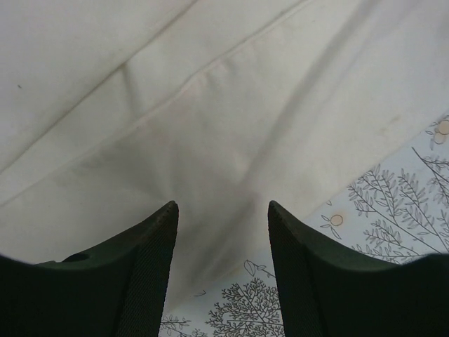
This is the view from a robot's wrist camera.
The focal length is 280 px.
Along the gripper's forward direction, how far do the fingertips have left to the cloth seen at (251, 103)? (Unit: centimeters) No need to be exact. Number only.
6
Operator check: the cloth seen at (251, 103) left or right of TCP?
right
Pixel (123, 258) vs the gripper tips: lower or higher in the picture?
lower
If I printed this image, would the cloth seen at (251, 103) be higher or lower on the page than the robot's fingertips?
higher
